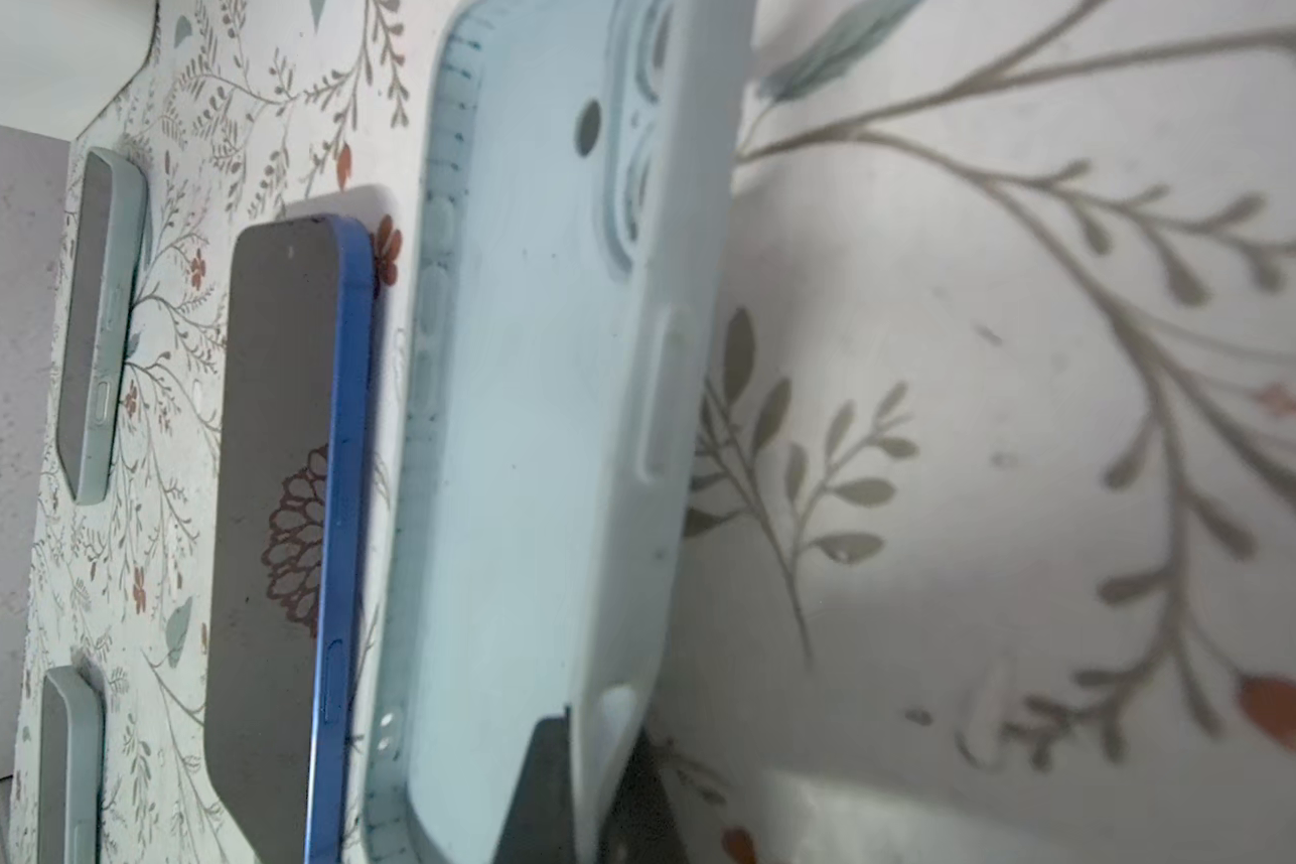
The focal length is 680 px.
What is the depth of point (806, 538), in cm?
8.2
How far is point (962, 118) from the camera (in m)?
0.072
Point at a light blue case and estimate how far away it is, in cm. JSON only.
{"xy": [569, 250], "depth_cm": 10.1}
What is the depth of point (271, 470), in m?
0.169
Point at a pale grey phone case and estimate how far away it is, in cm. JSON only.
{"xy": [112, 178], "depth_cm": 27.9}
